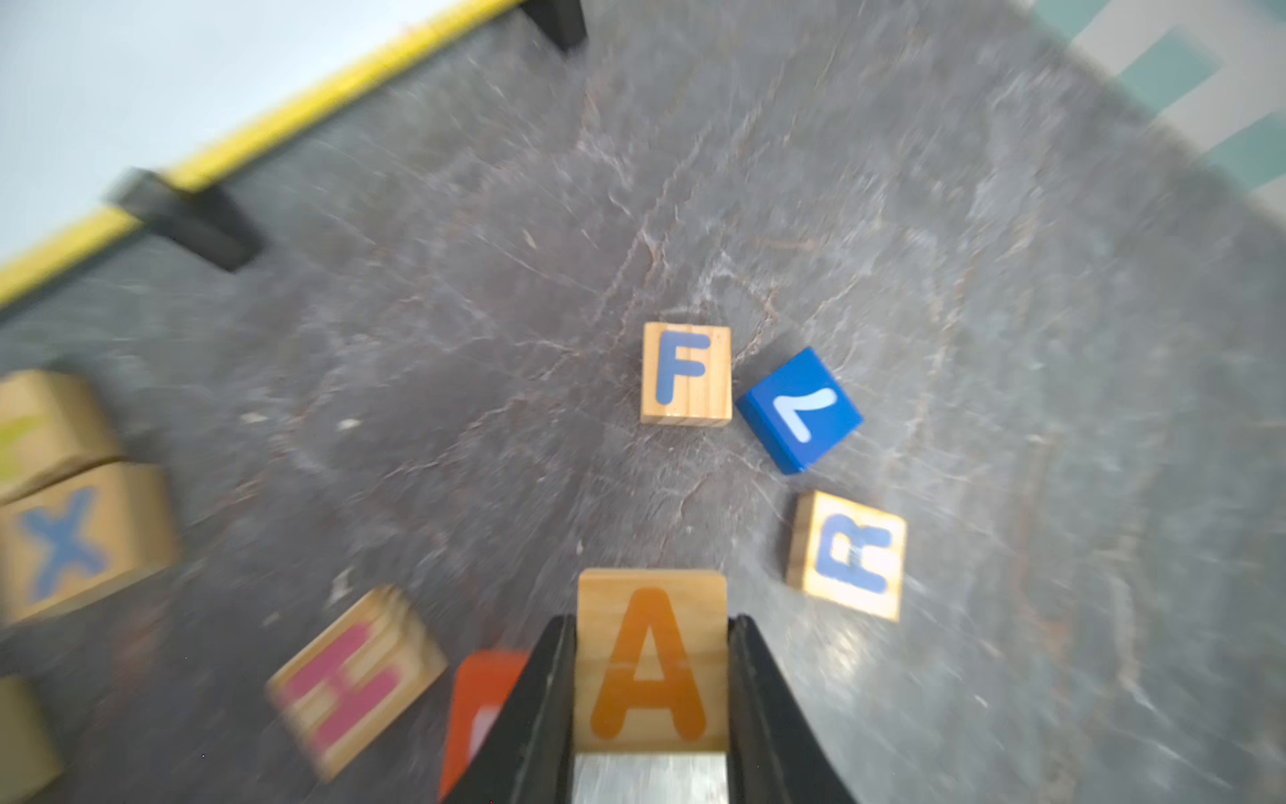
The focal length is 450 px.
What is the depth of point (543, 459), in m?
0.15
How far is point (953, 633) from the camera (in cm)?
15.0
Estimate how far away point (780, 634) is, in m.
0.14
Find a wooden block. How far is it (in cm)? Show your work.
Pixel: (650, 615)
Edge pixels: (576, 660), (727, 660)
Size in pixels = 727 − 576 = 151 px
Real size ≈ 2.8 cm
Distance = focal length × real size / size in pixels = 450 × 2.8 / 151 = 8.3 cm
